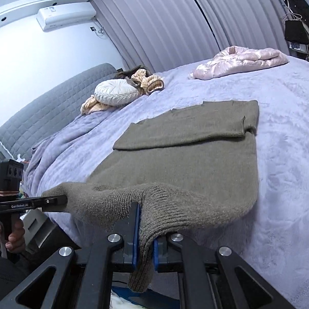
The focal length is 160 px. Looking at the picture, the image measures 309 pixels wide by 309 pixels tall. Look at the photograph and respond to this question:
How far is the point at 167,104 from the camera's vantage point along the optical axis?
671 mm

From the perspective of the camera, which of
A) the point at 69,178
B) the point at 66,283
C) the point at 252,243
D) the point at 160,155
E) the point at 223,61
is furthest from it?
the point at 223,61

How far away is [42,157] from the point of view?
32.95 inches

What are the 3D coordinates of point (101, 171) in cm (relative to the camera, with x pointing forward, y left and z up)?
(42.8, 15.0, -4.6)

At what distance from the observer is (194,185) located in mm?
244

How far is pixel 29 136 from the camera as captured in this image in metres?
1.020

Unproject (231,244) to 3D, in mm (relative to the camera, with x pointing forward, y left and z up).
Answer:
(150, -94, -103)

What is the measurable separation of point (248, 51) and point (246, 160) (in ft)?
3.668

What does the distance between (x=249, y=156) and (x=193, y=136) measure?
140mm

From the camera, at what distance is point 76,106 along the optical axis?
54.25 inches

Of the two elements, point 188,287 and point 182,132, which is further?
point 182,132

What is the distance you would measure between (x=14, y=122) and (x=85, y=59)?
1.251 meters

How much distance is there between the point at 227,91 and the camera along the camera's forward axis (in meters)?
0.509

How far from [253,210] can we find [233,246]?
50 mm

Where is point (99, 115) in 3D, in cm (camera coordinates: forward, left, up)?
(111.0, 40.3, 29.8)

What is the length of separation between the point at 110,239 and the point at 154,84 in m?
1.043

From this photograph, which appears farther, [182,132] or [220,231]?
[182,132]

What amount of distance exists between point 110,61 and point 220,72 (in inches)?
74.75

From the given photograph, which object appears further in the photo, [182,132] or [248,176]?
[182,132]

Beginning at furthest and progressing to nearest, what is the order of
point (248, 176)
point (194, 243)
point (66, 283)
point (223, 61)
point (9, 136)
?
point (9, 136) → point (223, 61) → point (248, 176) → point (194, 243) → point (66, 283)

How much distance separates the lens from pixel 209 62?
0.988 meters

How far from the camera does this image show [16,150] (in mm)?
922

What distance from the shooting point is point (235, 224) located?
0.162 meters
